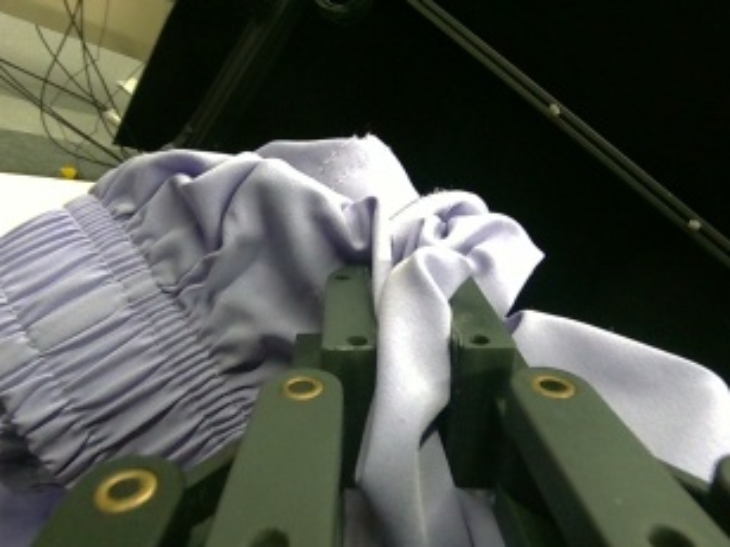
The front-to-back separation from pixel (373, 406) back to pixel (27, 526) is 18 centimetres.
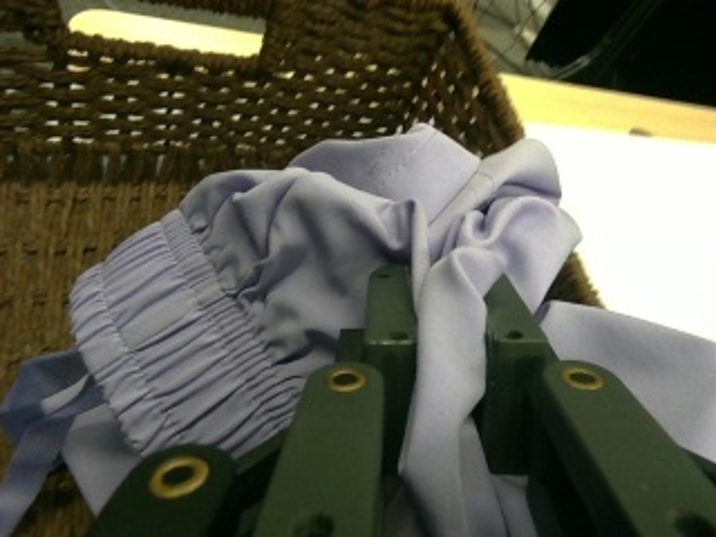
The front-to-back separation from pixel (482, 424) back to pixel (50, 70) is 13 centimetres.
